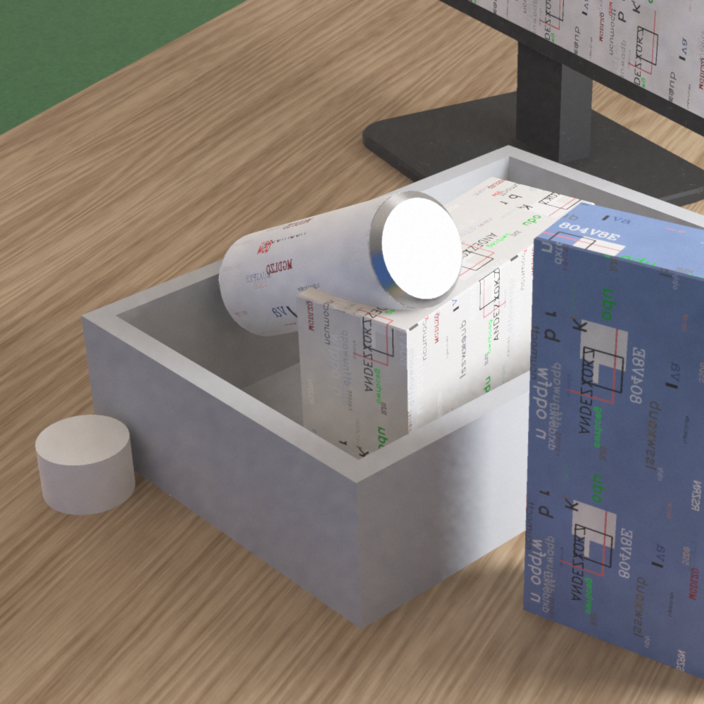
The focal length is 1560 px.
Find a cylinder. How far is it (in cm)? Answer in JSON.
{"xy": [85, 464], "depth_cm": 72.9}
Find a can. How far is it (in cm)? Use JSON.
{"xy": [344, 261], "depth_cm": 69.6}
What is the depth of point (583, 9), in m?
0.97
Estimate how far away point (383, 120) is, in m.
1.15
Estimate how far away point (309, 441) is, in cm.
65.4
